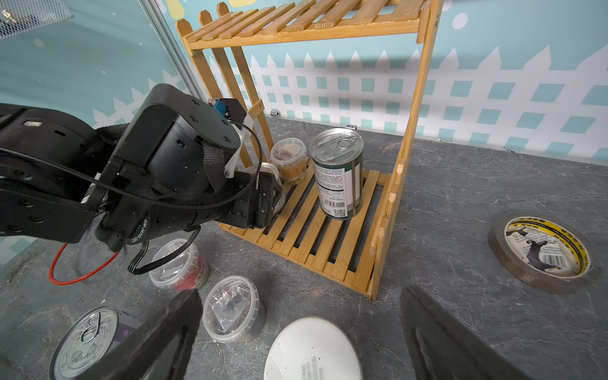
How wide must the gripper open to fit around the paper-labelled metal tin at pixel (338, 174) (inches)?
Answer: Approx. 2.7 inches.
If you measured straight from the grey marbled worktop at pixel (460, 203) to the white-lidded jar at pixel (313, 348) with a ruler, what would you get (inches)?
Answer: Approx. 13.0 inches.
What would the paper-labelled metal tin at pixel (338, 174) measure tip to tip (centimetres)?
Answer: Approx. 14.1 centimetres.
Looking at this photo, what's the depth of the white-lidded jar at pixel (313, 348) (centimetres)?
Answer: Approx. 19.2 centimetres.
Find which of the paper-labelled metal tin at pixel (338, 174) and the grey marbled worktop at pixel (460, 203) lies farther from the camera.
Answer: The grey marbled worktop.
